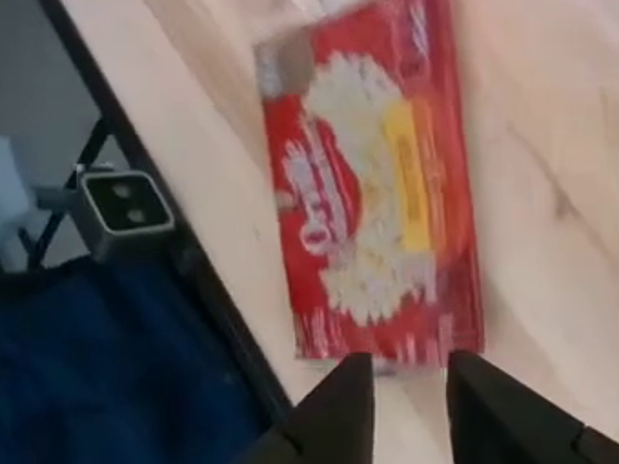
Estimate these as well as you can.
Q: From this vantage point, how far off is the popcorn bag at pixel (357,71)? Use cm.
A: 25.3cm, roughly.
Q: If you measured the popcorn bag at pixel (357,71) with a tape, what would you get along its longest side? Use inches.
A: Around 6.0in, longest side.
